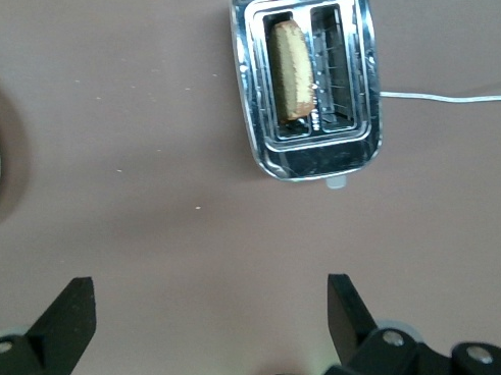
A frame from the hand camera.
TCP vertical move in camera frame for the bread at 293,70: up
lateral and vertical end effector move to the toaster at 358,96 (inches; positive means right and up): 5.9, 3.0
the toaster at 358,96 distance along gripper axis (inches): 11.6
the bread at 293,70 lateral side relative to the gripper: right
